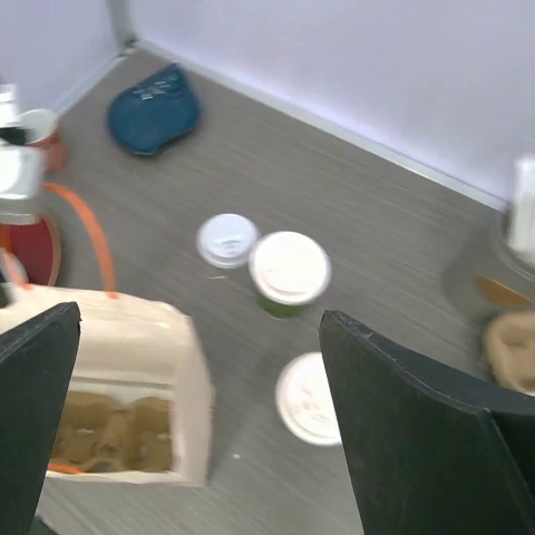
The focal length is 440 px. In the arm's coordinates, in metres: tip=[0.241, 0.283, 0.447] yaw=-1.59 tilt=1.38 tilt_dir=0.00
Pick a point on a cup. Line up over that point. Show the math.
Cup: at (289, 266)
Going straight down, the gripper lands at: (231, 454)
Offset right in the picture ≈ 0.074 m
Offset up in the picture ≈ 0.188 m
Picture right, in the arm's axes = (cos(yaw), sin(yaw)) = (cos(-1.59), sin(-1.59)) = (-0.019, -1.000)
Picture up, in the arm's axes = (-sin(yaw), cos(yaw)) = (1.000, -0.019)
Move = offset right * picture right + offset up * picture up = 0.074 * (-0.019, -1.000) + 0.188 * (1.000, -0.019) = (0.187, -0.078) m
New position = tip + move = (0.241, 0.283) + (0.187, -0.078) = (0.428, 0.205) m
Length of the move = sqrt(0.187^2 + (-0.078)^2) = 0.203 m
Already lined up (within 0.02 m)? 0.203 >= 0.02, so no
